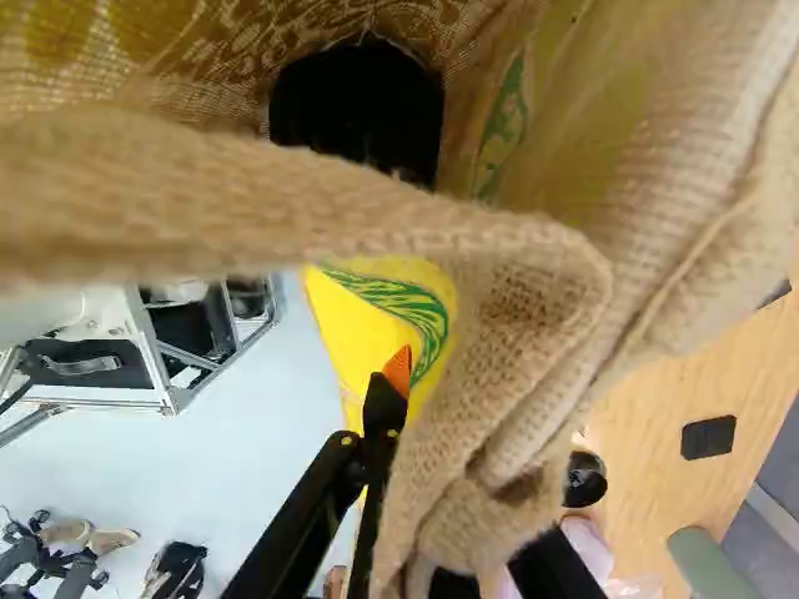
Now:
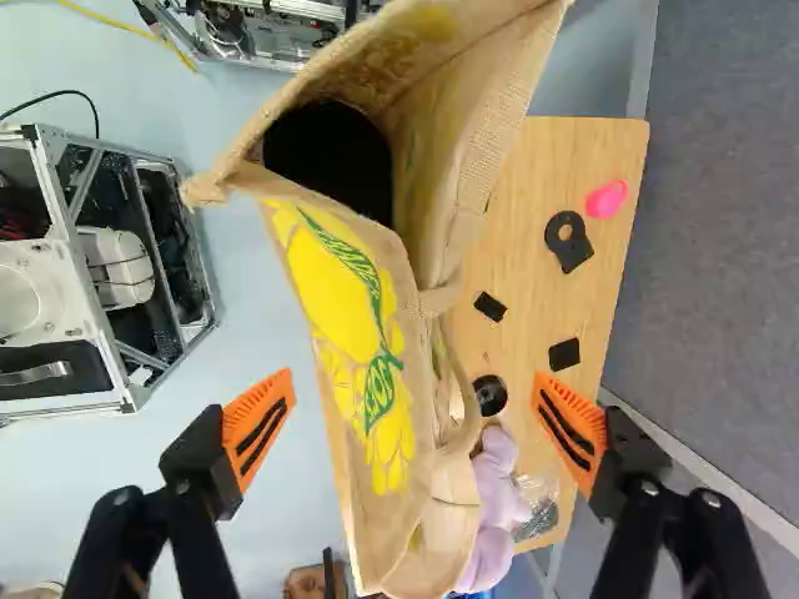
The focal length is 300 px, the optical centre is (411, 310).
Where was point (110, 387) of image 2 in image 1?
[151, 387]
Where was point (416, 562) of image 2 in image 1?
out of view
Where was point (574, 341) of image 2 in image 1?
[729, 420]
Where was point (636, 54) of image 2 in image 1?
out of view
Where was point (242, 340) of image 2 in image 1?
[300, 338]
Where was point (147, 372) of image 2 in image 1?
[195, 372]
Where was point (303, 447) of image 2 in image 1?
hidden
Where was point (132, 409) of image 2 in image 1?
[172, 413]
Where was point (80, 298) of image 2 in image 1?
[122, 300]
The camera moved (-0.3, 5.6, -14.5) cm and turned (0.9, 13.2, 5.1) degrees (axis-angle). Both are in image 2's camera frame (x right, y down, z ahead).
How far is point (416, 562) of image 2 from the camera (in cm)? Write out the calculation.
Match in image 1: out of view, so can't triangulate
Depth ~ 30.3 cm
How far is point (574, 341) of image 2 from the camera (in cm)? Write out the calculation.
Match in image 1: (729, 420)
Lens distortion: too large to triangulate
Depth ~ 60.8 cm
